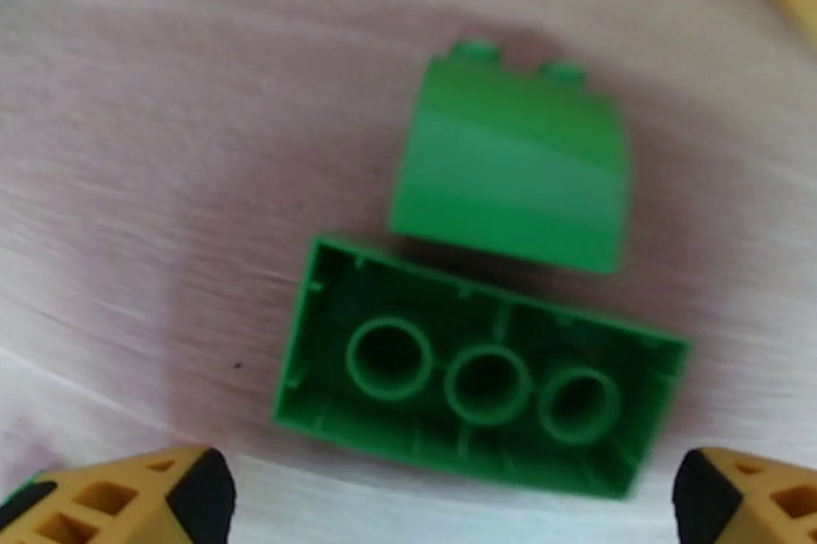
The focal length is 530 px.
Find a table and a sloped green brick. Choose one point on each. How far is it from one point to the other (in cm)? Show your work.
Table: pixel (130, 145), depth ≈ 9.6 cm
Sloped green brick: pixel (507, 164), depth ≈ 7.0 cm
Gap across the image ≈ 7.6 cm
Depth gap = 9.6 - 7.0 = 2.6 cm
Distance = sqrt(gap across the image^2 + depth gap^2) = sqrt(7.6^2 + 2.6^2) = 8.0 cm
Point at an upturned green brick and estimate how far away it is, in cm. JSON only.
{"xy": [484, 384], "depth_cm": 8.6}
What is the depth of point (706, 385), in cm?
10.5
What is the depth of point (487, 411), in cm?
8.1
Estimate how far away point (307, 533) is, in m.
0.102
